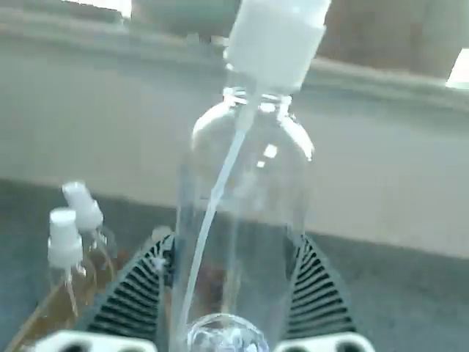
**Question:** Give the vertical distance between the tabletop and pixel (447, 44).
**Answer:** 310 millimetres

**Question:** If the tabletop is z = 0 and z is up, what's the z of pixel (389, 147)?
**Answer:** 168 millimetres

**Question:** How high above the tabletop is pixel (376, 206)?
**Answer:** 74 millimetres

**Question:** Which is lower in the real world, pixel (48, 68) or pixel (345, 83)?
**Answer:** pixel (48, 68)

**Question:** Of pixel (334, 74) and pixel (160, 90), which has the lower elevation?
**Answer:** pixel (160, 90)

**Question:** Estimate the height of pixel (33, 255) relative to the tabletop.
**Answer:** 0 millimetres

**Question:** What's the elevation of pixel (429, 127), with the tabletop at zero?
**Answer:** 206 millimetres

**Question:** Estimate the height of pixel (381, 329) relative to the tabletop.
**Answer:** 0 millimetres

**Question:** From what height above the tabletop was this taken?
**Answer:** 279 millimetres

